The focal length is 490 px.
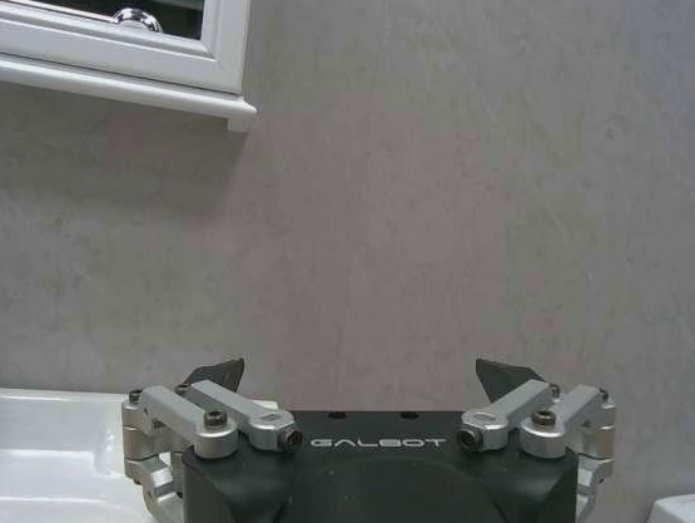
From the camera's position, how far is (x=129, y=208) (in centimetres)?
60.0

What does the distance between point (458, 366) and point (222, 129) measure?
476 millimetres

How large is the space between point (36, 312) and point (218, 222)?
0.249m

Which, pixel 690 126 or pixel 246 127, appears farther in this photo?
pixel 690 126

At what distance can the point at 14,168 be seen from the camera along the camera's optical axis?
56.0cm

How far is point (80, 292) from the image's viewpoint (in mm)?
602

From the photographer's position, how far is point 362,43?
2.038 feet

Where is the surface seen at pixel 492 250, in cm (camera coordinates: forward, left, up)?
(71.0, -20.9, 1.6)

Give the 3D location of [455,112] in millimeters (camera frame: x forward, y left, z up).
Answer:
(662, -146, 202)

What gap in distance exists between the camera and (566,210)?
716mm

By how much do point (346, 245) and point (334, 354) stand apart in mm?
157

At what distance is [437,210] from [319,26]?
28.6 centimetres

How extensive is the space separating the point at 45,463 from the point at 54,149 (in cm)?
37.2

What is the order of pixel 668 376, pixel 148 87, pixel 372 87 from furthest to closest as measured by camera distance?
pixel 668 376 > pixel 372 87 > pixel 148 87

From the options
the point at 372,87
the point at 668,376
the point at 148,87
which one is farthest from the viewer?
the point at 668,376

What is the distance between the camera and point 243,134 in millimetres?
616

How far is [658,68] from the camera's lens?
69.6 cm

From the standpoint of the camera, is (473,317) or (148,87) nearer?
(148,87)

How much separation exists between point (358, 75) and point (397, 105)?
0.064 meters

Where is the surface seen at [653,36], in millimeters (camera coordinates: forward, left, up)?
(688, -431, 317)

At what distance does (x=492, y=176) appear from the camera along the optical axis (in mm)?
688

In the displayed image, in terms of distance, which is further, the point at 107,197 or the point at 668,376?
the point at 668,376

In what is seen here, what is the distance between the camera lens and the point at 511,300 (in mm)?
730
